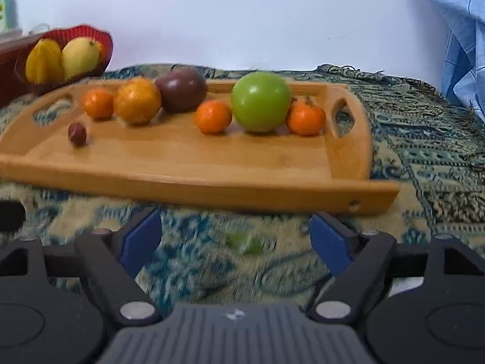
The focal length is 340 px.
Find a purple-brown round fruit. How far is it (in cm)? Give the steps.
Position in the image: (184, 89)
Opposite edges: (176, 68), (189, 110)
Span in the image = √((189 − 176)² + (110 − 68)²) = 44 px
Physical span ≈ 5.2 cm
Depth = focal length × physical span / span in the image = 340 × 5.2 / 44 = 40.2 cm
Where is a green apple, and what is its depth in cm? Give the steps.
Position in the image: (262, 97)
Opposite edges: (261, 71), (261, 132)
Span in the image = 132 − 71 = 61 px
Physical span ≈ 5.9 cm
Depth = focal length × physical span / span in the image = 340 × 5.9 / 61 = 32.9 cm
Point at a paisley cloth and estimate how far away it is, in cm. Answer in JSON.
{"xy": [466, 186], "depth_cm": 24.4}
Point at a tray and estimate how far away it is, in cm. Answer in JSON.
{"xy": [164, 160], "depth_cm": 28.5}
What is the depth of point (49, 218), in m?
0.228
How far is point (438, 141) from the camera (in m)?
0.328
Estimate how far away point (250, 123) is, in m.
0.314
